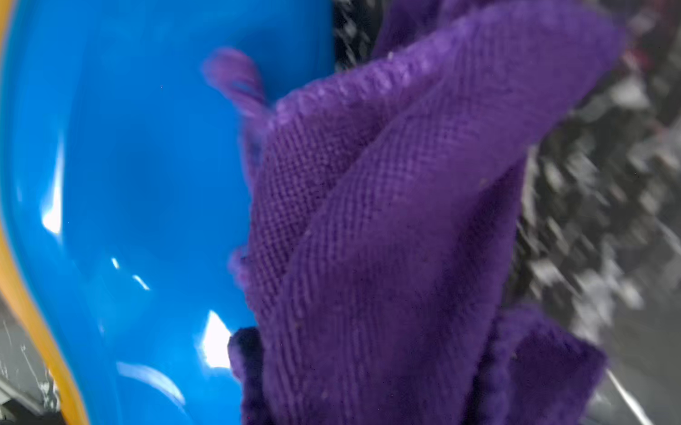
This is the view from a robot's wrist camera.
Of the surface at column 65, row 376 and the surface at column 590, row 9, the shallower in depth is the surface at column 590, row 9.
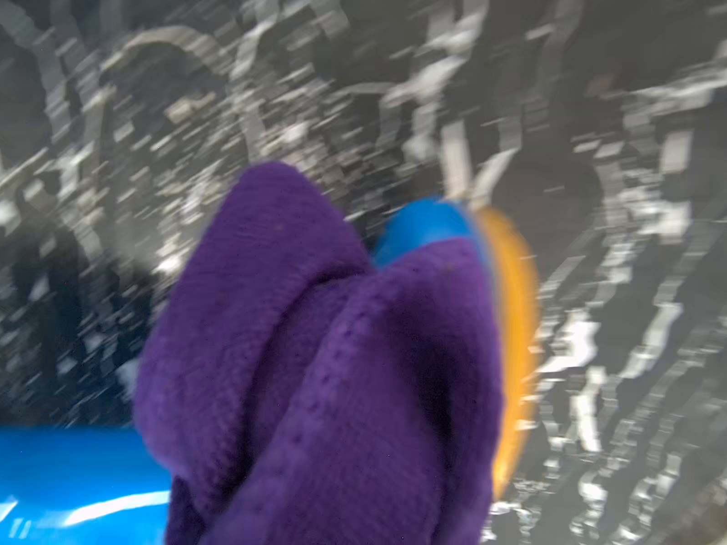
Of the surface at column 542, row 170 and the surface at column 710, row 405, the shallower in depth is the surface at column 542, row 170.
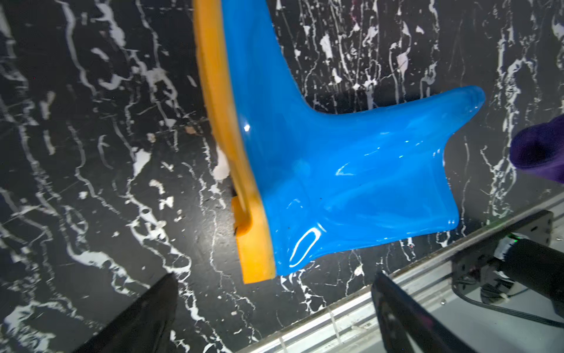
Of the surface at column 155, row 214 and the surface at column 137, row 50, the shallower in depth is the surface at column 137, row 50.
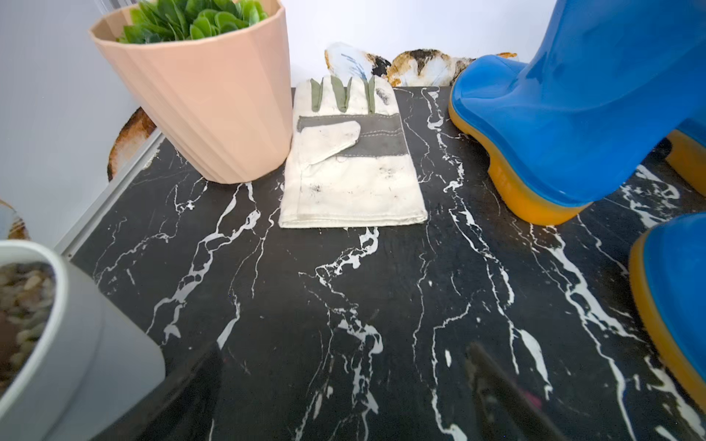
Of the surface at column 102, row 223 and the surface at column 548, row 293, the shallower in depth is the surface at column 548, row 293.
